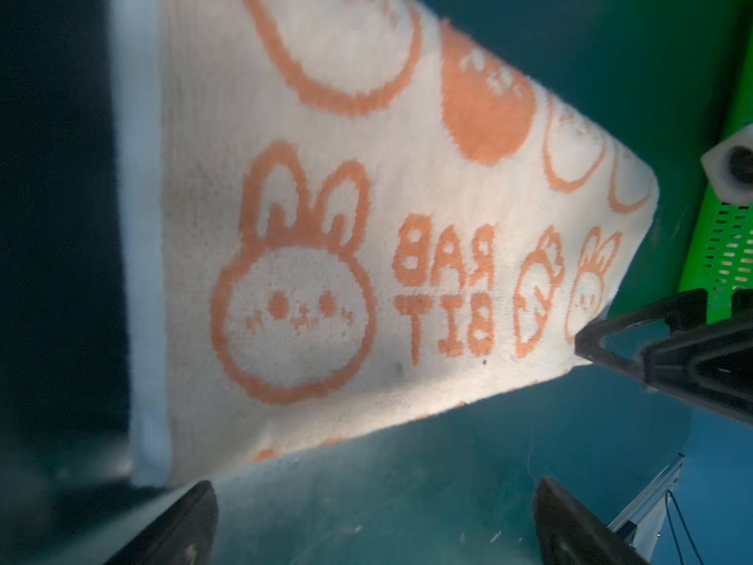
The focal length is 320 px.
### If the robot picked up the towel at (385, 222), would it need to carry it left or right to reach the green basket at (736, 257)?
right

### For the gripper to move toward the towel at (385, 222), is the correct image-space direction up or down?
up

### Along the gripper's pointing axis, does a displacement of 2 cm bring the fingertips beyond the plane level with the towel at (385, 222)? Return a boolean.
false

